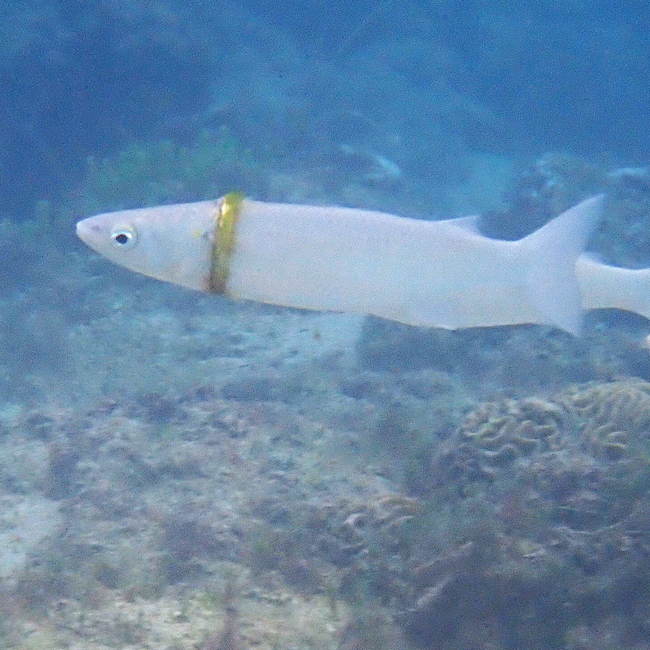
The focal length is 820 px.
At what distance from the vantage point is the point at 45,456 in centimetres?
836

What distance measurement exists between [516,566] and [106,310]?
343 inches

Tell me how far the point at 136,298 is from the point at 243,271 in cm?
980

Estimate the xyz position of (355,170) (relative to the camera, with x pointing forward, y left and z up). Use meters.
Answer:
(16.51, -0.63, 3.13)

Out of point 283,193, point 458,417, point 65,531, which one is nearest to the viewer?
point 65,531

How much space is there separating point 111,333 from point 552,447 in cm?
725

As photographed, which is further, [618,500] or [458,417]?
[458,417]

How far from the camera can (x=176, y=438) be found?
802 centimetres

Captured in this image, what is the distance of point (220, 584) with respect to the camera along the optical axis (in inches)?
212

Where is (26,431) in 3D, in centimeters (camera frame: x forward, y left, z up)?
(891, 311, -111)

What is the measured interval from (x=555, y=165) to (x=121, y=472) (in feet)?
36.9

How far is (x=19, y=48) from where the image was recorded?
644 inches

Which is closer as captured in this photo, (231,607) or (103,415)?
(231,607)

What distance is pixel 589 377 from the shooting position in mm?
9539

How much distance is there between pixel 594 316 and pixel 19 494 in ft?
24.9

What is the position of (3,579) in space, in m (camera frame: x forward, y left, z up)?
(5.60, 2.10, -1.67)

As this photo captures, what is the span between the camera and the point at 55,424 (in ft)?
28.6

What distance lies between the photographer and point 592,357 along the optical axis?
32.6 feet

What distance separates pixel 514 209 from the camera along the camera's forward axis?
48.3ft

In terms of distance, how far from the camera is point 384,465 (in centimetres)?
737

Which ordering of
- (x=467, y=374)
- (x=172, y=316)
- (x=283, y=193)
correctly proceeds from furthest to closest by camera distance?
(x=283, y=193) > (x=172, y=316) > (x=467, y=374)

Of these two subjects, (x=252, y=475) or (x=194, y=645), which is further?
(x=252, y=475)

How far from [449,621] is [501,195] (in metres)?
16.3
